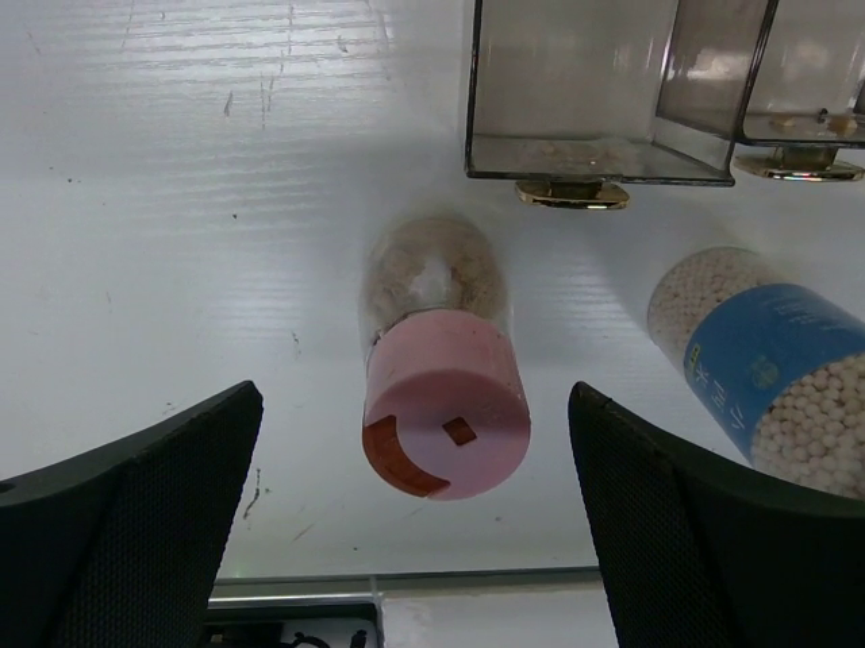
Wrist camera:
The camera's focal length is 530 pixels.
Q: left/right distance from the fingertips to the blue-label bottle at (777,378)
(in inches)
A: right: 4.5 in
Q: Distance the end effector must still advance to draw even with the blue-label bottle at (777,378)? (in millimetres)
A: approximately 12 mm
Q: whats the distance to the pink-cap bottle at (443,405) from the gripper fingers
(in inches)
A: approximately 0.5 in
